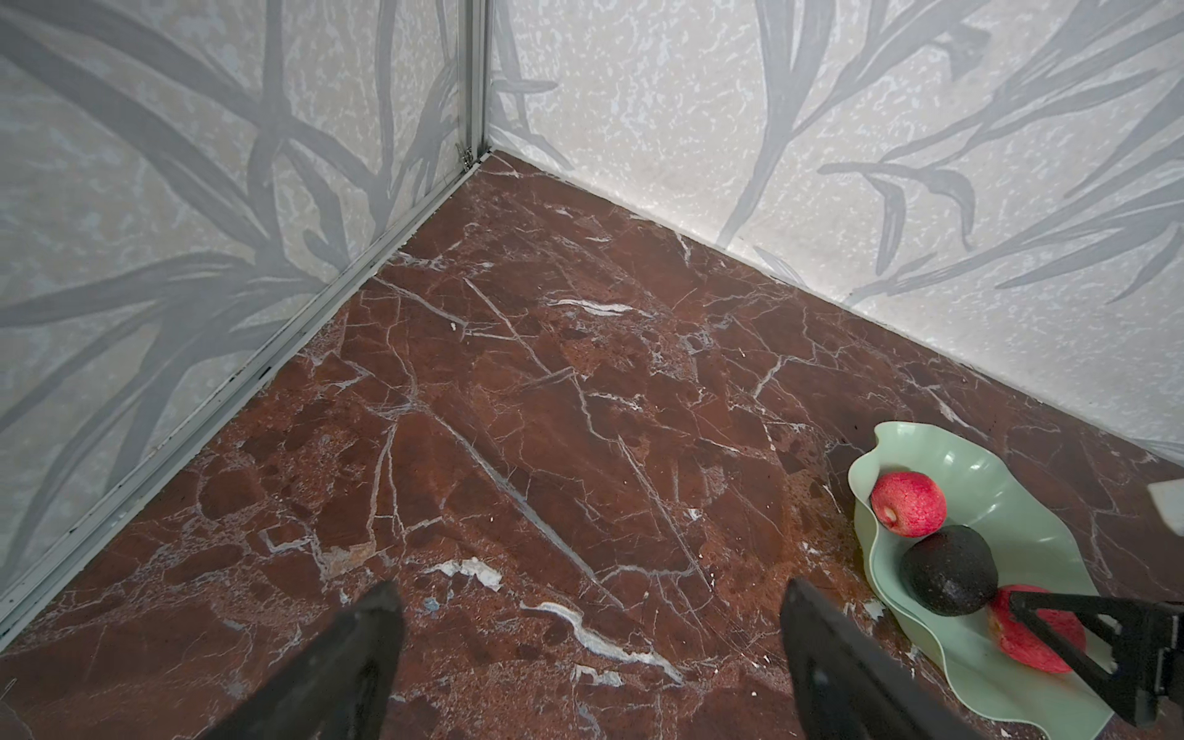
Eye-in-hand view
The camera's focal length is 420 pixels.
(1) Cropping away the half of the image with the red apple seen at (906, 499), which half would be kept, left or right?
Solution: Left.
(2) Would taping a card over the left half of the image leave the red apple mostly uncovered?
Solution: Yes.
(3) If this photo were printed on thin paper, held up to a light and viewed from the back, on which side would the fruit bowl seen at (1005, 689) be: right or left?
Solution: Left.
